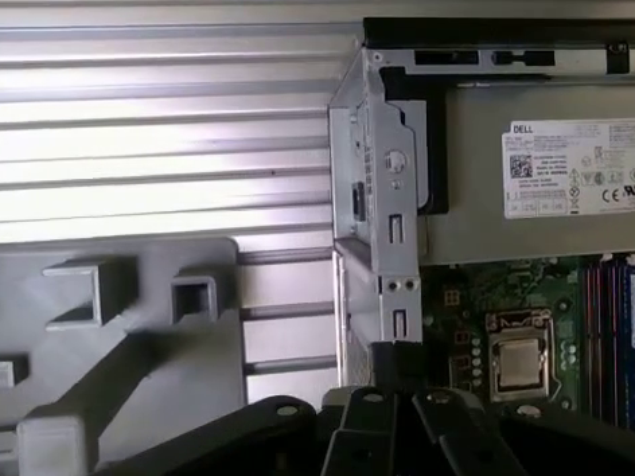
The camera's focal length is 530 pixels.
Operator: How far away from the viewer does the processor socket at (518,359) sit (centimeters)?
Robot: About 37.8 cm
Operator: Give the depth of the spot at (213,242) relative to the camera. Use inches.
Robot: About 14.6 in
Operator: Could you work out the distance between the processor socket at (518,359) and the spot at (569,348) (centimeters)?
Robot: About 4.0 cm
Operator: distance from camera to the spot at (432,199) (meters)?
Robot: About 0.212 m
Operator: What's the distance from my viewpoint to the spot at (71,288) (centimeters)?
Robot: About 36.5 cm
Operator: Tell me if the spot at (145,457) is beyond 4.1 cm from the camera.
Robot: Yes
